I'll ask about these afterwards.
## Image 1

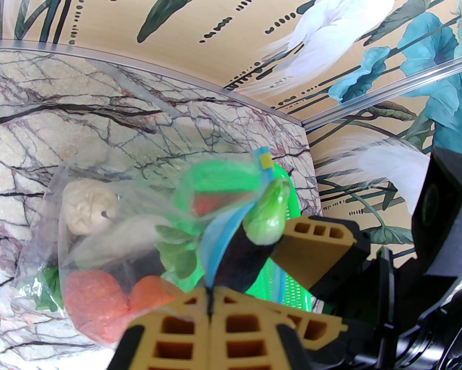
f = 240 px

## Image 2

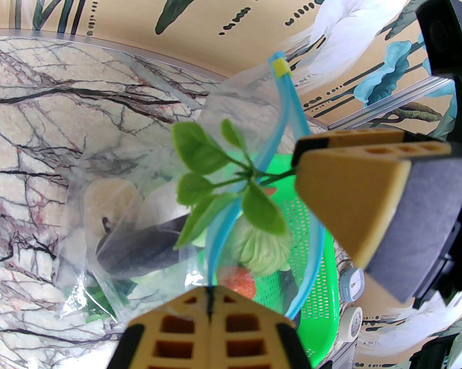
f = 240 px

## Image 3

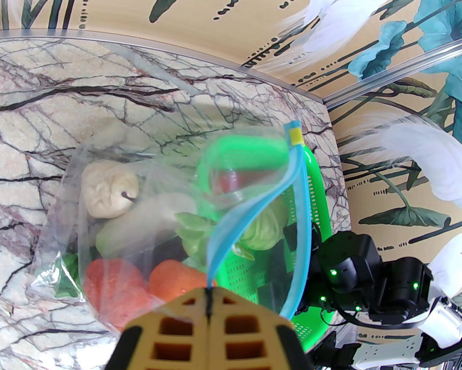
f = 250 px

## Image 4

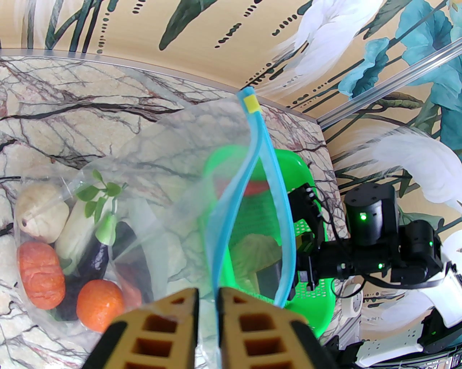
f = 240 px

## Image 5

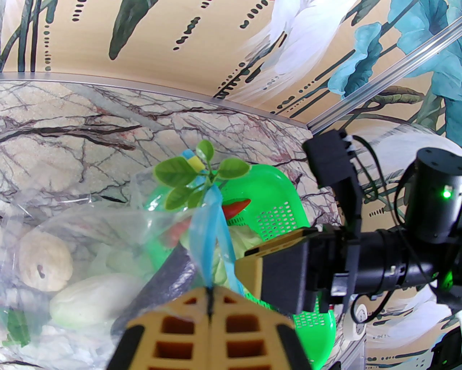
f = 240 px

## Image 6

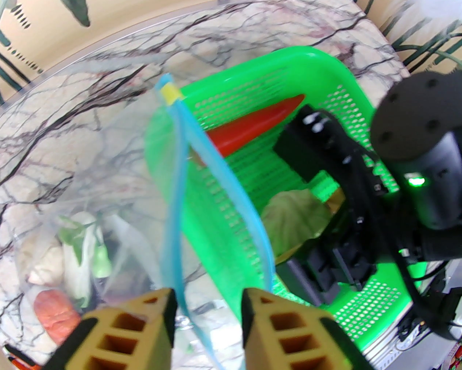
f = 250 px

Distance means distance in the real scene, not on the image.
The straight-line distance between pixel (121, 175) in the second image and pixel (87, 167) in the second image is 5 centimetres.
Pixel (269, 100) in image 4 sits 68 centimetres from the camera.
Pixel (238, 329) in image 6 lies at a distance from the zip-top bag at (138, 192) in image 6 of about 23 centimetres.
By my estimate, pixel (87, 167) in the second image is 28 centimetres from the camera.
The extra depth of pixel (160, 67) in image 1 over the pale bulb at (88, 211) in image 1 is 19 centimetres.
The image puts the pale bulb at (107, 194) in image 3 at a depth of 23 centimetres.
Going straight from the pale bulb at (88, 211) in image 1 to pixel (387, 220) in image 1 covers 80 centimetres.
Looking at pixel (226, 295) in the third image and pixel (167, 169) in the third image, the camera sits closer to pixel (226, 295) in the third image.
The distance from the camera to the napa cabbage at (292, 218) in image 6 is 24 centimetres.
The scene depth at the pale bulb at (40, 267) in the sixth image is 24 centimetres.
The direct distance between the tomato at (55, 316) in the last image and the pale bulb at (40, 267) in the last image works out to 7 centimetres.
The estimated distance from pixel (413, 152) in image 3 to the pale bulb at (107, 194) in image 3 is 80 centimetres.
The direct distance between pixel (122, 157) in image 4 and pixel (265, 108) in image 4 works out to 43 centimetres.
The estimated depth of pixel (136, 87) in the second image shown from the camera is 35 centimetres.
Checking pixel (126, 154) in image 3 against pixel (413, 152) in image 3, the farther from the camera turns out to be pixel (413, 152) in image 3.
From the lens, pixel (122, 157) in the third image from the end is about 35 centimetres away.
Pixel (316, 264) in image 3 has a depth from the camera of 29 centimetres.
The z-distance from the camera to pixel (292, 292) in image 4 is 28 centimetres.
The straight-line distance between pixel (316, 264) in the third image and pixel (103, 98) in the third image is 37 centimetres.
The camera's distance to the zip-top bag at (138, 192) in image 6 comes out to 29 centimetres.
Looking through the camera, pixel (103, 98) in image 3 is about 30 centimetres away.
